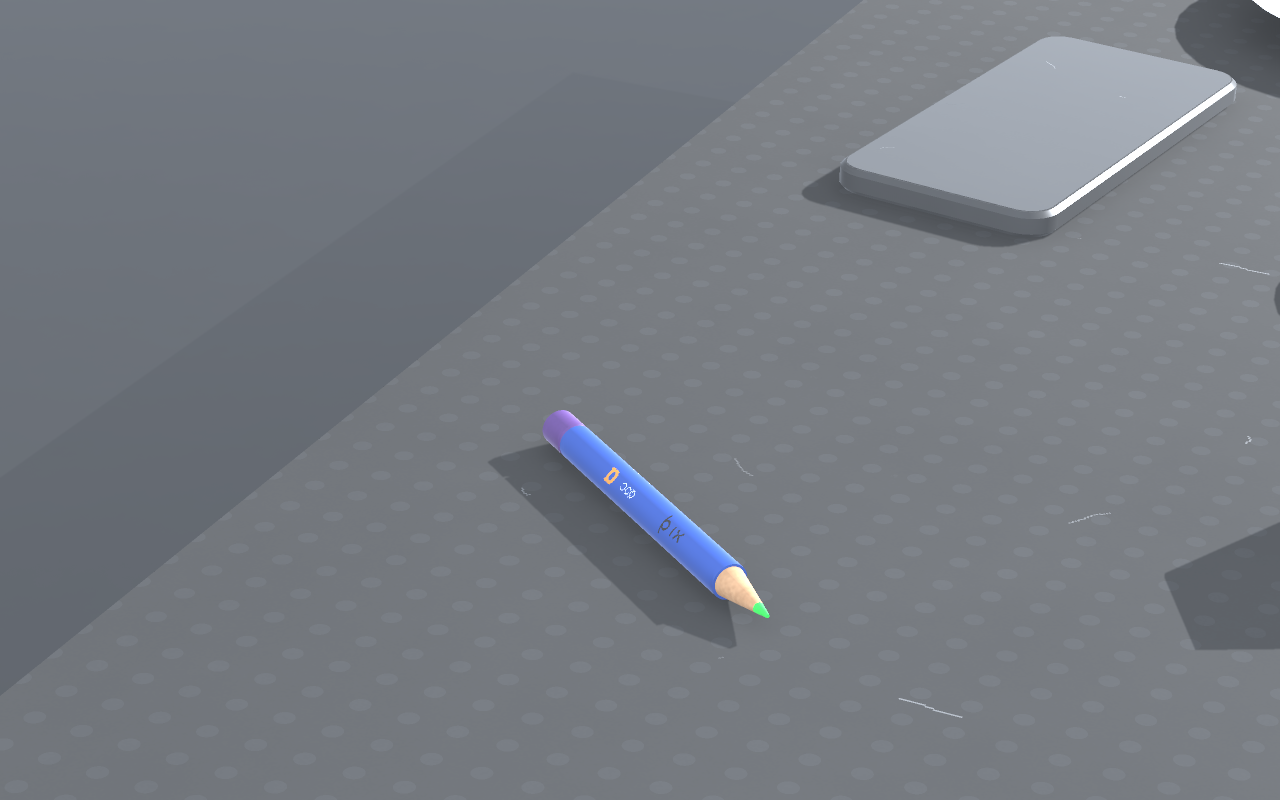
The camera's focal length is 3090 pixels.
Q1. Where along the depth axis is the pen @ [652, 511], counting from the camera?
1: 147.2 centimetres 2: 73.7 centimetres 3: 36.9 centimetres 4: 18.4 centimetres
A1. 2

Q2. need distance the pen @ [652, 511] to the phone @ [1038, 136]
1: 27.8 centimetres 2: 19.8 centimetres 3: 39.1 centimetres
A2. 1

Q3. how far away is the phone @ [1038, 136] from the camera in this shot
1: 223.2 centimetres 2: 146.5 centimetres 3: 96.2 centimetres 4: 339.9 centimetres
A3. 3

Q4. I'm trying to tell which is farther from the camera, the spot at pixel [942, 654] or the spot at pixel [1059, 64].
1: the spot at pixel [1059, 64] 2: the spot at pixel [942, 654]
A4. 1

